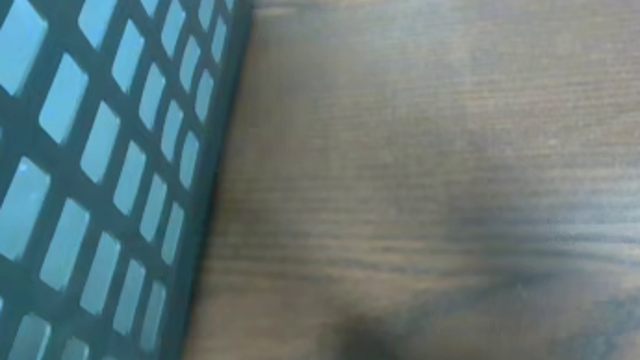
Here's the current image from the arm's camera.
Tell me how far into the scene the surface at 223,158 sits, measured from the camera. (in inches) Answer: 12.6
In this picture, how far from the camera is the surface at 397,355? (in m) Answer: 0.250
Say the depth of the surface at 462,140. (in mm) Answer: 295
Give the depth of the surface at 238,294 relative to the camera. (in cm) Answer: 28.0
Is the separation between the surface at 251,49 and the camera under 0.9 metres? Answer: Yes.
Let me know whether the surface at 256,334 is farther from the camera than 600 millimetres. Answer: No.
